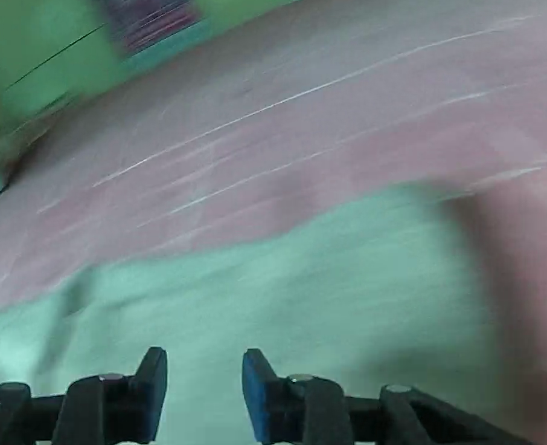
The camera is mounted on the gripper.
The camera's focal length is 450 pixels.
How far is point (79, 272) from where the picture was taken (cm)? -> 39.9 cm.
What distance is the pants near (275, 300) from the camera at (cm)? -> 27.3 cm.
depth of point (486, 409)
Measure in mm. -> The depth is 166 mm.
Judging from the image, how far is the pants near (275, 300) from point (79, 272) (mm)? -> Just about 223 mm.
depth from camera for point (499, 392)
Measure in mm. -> 170 mm.
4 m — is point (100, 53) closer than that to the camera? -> yes
